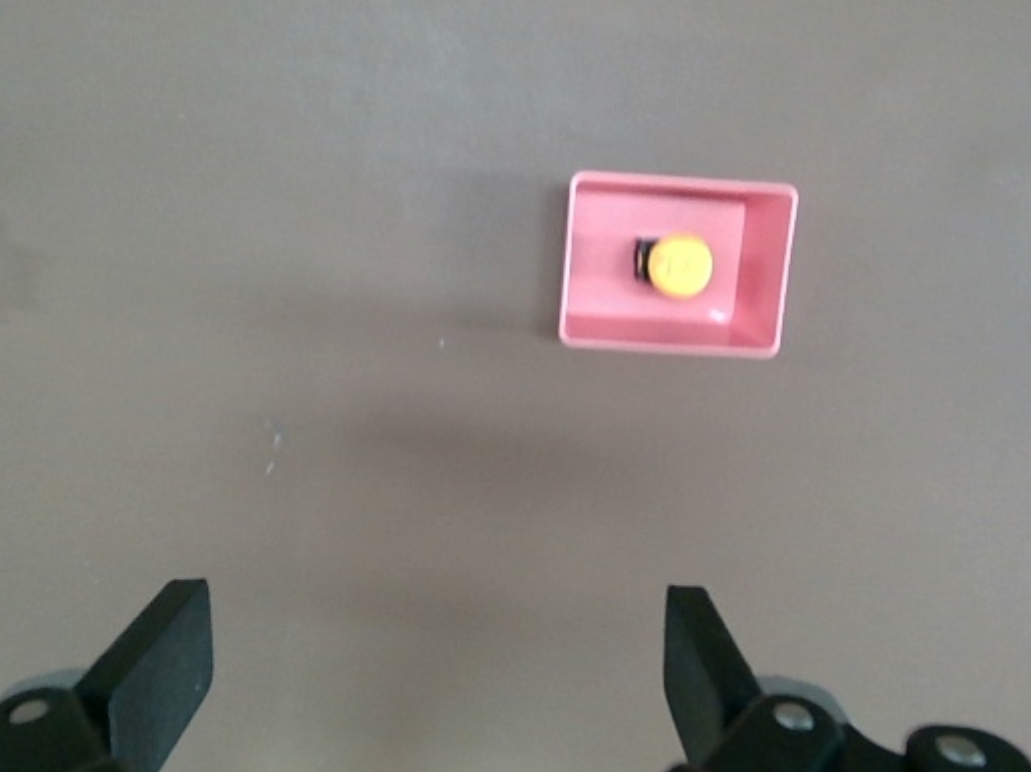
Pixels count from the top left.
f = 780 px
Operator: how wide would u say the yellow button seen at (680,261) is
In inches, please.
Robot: 1.6
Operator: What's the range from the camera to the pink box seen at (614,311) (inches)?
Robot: 22.3
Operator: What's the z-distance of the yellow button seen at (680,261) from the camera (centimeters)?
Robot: 48.8
